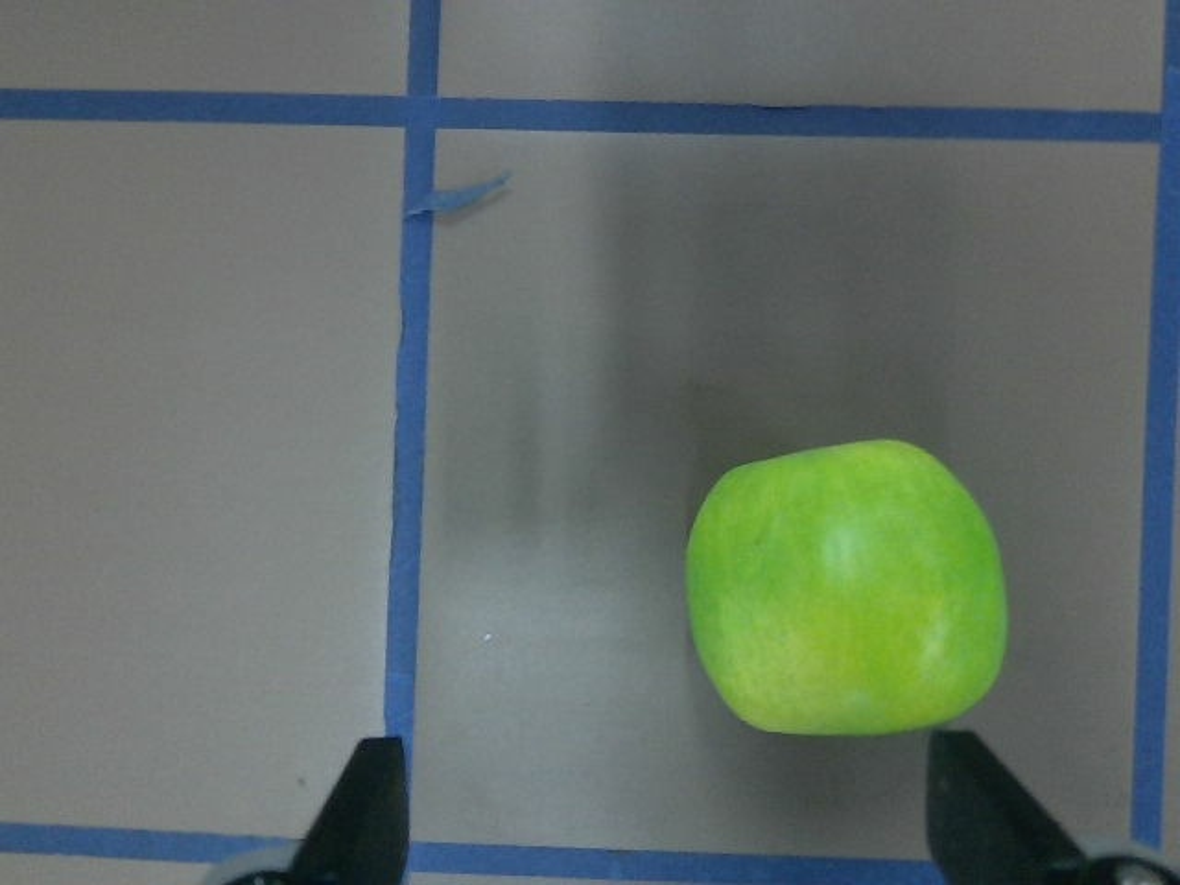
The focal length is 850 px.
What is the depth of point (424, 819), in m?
0.276
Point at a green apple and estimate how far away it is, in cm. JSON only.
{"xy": [850, 585], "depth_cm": 19.7}
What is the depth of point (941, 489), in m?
0.207
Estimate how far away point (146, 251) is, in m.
0.273
